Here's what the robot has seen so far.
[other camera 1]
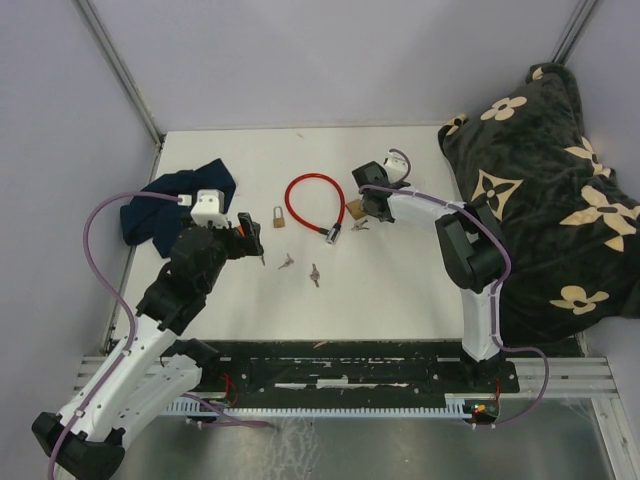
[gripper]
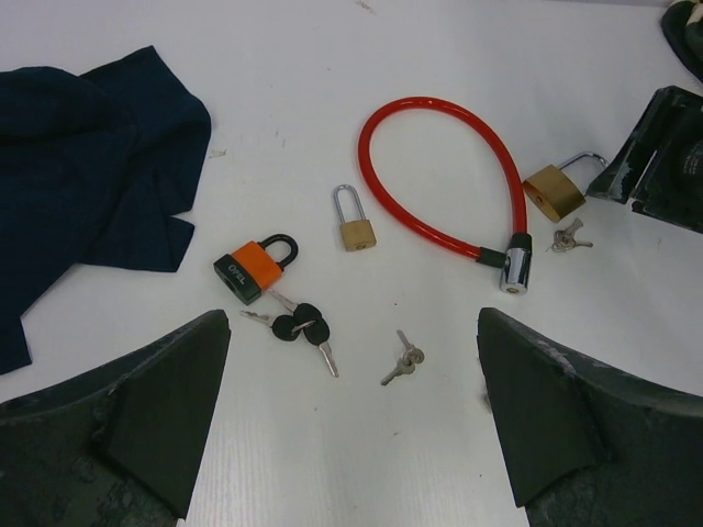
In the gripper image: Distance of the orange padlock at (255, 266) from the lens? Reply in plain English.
Around 36.8 cm.
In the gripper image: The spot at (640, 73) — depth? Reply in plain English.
Roughly 57.7 cm.
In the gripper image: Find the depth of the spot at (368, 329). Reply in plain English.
It's roughly 38.2 cm from the lens.
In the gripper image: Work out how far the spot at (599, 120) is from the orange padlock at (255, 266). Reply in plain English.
45.8 cm
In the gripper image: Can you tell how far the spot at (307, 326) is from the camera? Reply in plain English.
36.1 cm from the camera.
